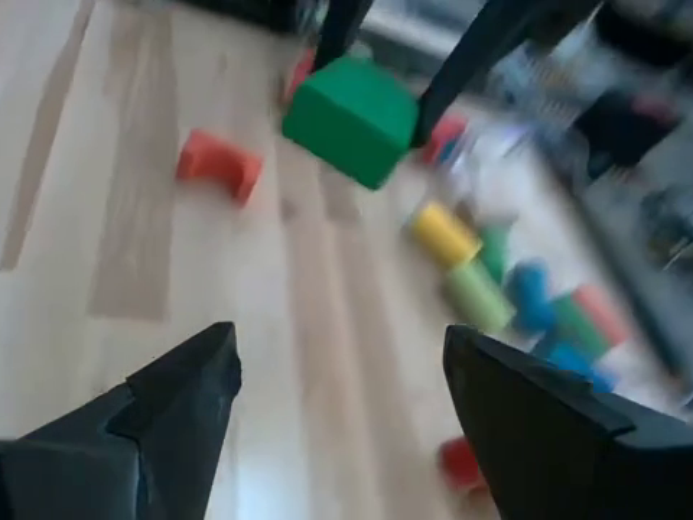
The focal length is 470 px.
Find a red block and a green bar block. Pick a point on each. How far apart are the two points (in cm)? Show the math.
Red block: at (214, 159), depth ≈ 37.7 cm
Green bar block: at (576, 330), depth ≈ 40.3 cm
Difference in the image plane ≈ 33.8 cm
Depth difference = 40.3 − 37.7 = 2.6 cm
Distance = √(difference in the image plane² + depth difference²) = √(33.8² + 2.6²) = 33.9 cm
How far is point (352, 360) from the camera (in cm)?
33.7
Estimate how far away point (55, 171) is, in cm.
33.1
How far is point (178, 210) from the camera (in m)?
0.354
